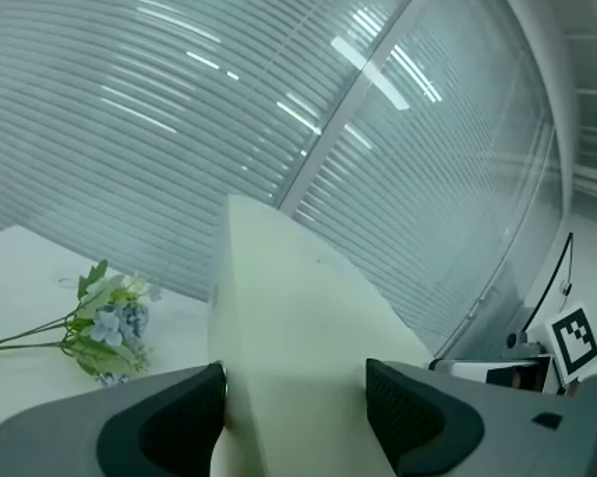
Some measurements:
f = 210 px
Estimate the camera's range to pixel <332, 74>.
37.2 cm
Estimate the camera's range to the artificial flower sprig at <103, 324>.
15.5 cm
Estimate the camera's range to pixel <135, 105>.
27.8 cm
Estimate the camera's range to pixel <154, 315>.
29.3 cm
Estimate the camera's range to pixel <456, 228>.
63.5 cm
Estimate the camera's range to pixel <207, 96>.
31.8 cm
